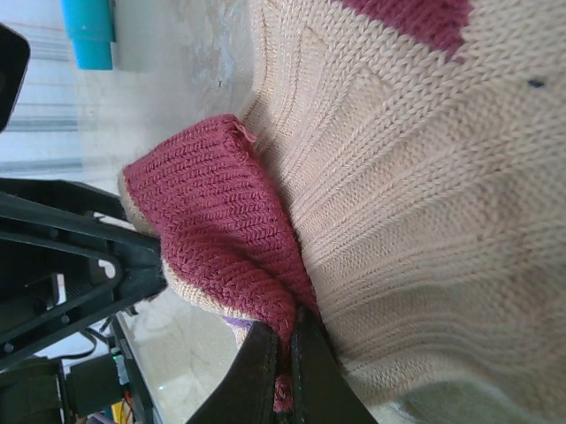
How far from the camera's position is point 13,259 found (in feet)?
0.397

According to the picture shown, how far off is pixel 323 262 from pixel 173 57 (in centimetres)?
13.6

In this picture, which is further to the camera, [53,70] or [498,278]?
[53,70]

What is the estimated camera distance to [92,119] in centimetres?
42.3

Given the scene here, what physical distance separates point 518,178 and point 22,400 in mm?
536

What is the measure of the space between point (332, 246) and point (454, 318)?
0.030 m

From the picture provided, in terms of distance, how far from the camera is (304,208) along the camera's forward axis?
9.1cm

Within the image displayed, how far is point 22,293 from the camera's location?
0.123m

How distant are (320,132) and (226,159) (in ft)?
0.085

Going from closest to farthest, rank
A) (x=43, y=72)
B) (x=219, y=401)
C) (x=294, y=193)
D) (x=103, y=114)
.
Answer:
(x=219, y=401) → (x=294, y=193) → (x=103, y=114) → (x=43, y=72)

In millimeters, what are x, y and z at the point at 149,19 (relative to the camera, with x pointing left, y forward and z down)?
(73, 191, -105)

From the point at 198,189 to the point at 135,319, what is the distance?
1.121 feet

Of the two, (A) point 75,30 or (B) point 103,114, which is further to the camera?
(B) point 103,114

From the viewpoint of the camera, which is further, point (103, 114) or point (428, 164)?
point (103, 114)

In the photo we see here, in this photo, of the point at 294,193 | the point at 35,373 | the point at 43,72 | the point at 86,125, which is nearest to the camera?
the point at 294,193

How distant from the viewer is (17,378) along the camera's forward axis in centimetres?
40.8

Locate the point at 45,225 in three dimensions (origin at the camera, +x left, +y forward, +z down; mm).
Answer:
(68, 100, 5)

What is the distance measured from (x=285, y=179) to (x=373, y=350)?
0.048 metres

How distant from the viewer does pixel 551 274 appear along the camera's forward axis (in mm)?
51

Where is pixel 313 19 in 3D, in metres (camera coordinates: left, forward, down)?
(-0.007, 0.074, -0.040)

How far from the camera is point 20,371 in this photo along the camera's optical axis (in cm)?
41.1

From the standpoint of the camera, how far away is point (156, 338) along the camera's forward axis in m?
0.301

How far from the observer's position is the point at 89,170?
0.519 m
